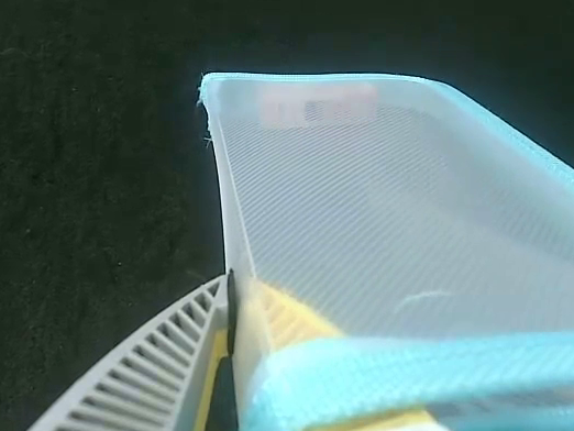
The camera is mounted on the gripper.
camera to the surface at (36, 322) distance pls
I'd estimate 9.1 in.
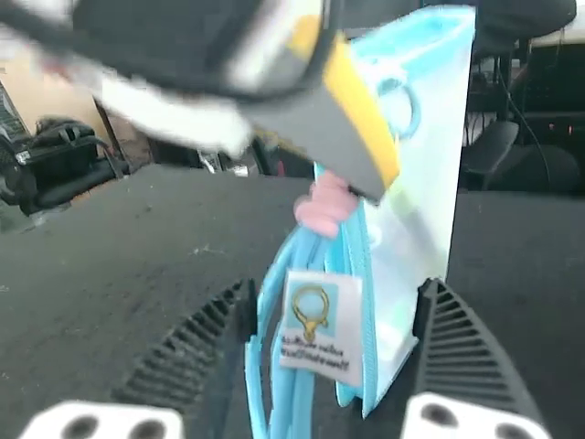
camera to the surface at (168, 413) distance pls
I'd estimate 3.0 in.
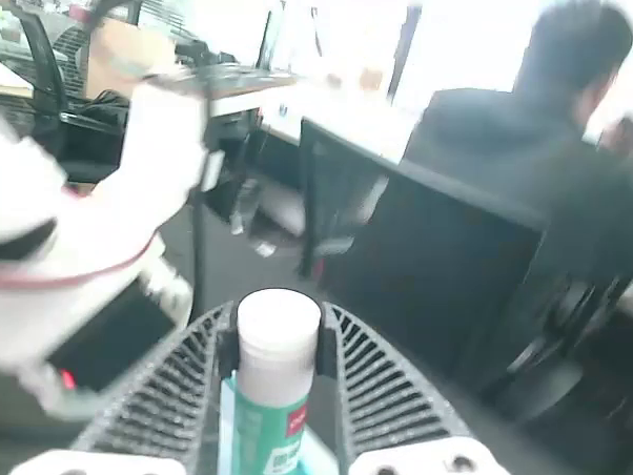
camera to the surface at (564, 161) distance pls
I'd estimate 25.3 in.
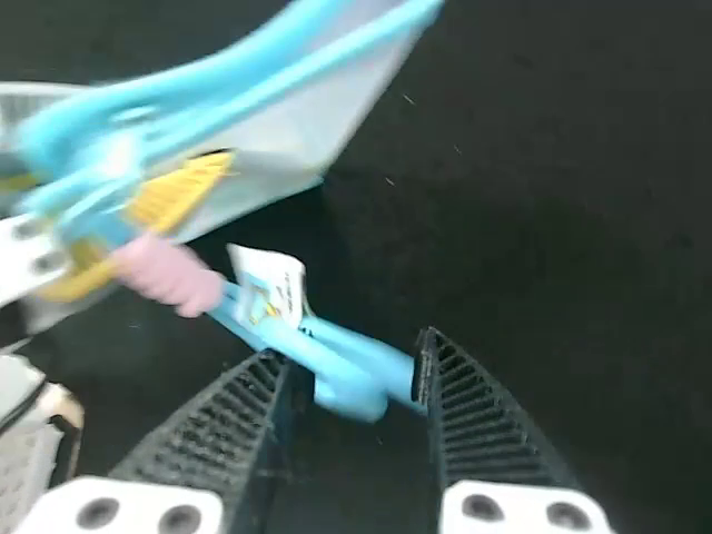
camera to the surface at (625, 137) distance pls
I'd estimate 13.1 in.
